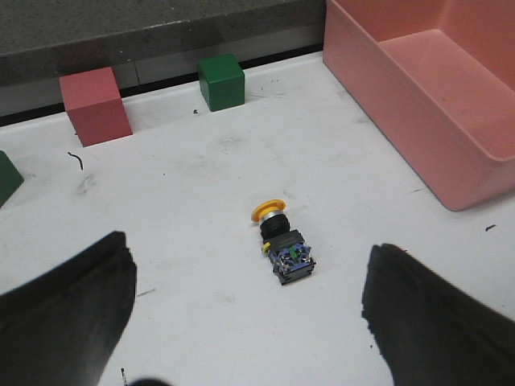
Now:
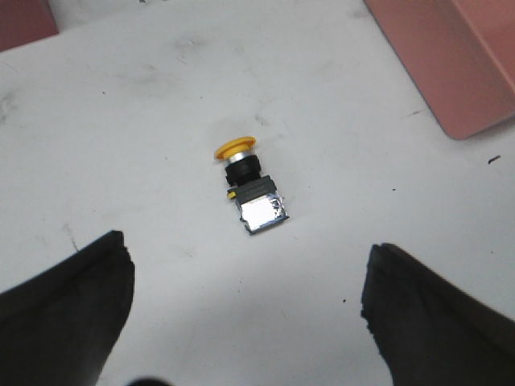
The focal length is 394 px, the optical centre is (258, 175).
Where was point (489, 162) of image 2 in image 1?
[486, 229]
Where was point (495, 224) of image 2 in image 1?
[500, 280]
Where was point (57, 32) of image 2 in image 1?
[131, 133]
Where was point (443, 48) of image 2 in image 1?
[429, 135]
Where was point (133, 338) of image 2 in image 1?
[177, 374]
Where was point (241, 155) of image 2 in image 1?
[272, 213]
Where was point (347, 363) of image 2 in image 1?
out of view
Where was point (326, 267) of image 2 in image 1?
[351, 315]
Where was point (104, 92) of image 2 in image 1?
[164, 174]
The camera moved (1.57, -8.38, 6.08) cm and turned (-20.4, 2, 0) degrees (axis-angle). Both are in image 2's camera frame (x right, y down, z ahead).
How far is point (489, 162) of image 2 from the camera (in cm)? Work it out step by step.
Same point in image 1: (486, 229)
Lens distortion: small
Without the rotation = (486, 229) rotated by (20.4, -2, 0) degrees = (471, 87)
Parallax in y = 87 - 162 = -75 px
Pixels from centre = 87 - 175 = -88 px
Depth = (focal length * move down - pixels from centre * move ahead) / parallax = (394 * (-8.38) - (-88) * 6.08) / (-75) = (-3301.72 - (-535.04)) / (-75) = -2766.68 / (-75) = 36.9 cm
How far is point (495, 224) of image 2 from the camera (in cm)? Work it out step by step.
Same point in image 1: (500, 280)
Lens distortion: small
Without the rotation = (500, 280) rotated by (20.4, -2, 0) degrees = (475, 137)
Parallax in y = 137 - 224 = -87 px
Pixels from centre = 137 - 175 = -38 px
Depth = (focal length * move down - pixels from centre * move ahead) / parallax = (394 * (-8.38) - (-38) * 6.08) / (-87) = (-3301.72 - (-231.04)) / (-87) = -3070.68 / (-87) = 35.3 cm
